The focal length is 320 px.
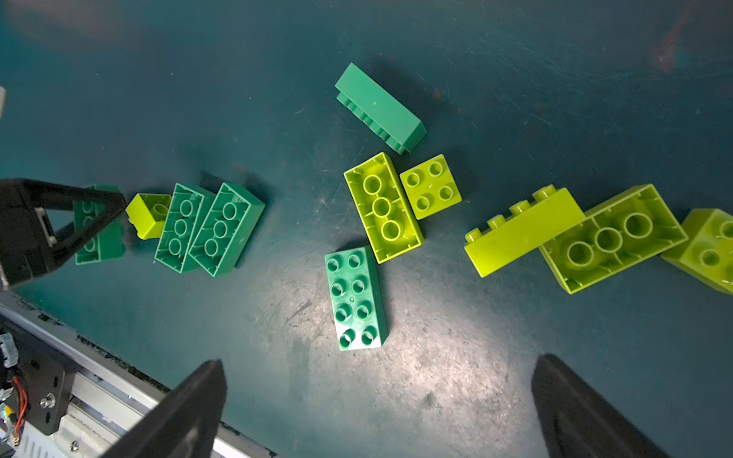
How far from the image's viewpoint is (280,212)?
0.871 ft

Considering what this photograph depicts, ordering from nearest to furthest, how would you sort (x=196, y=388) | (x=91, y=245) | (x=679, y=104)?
(x=196, y=388)
(x=679, y=104)
(x=91, y=245)

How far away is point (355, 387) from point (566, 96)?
0.241m

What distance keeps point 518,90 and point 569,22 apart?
0.051m

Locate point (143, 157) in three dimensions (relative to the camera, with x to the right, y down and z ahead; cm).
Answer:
(-21.6, -6.6, 30.5)

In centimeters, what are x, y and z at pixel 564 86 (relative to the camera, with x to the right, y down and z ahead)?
(13.0, -8.8, 20.6)

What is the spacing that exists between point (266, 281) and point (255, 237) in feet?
0.119

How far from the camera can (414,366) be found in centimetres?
23.7

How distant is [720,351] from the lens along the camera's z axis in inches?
7.39

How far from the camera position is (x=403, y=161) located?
0.236 m

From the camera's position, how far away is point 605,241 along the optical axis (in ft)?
0.617

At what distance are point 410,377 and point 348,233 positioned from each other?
107mm

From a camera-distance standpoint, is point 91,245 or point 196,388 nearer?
point 196,388

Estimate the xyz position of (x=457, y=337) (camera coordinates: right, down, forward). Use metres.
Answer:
(0.063, 0.069, 0.228)

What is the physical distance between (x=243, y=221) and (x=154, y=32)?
0.214 meters

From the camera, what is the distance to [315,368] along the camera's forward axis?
0.258m

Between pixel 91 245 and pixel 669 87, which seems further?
pixel 91 245

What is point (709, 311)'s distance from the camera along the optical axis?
0.188 metres

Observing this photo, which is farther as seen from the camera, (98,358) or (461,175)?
(98,358)

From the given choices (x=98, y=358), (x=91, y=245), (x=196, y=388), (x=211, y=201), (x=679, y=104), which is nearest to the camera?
(x=196, y=388)

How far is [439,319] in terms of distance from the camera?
23.1 centimetres

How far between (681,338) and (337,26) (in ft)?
0.993

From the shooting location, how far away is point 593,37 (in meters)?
0.200
